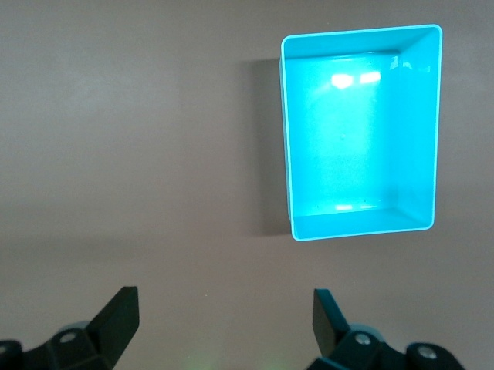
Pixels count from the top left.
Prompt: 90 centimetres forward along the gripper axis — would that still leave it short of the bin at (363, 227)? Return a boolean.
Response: false

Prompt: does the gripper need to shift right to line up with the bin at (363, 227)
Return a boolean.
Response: true

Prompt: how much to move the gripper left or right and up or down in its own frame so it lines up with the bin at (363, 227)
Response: 22.0 centimetres right; 5.6 centimetres down

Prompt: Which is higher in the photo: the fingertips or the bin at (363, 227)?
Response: the bin at (363, 227)

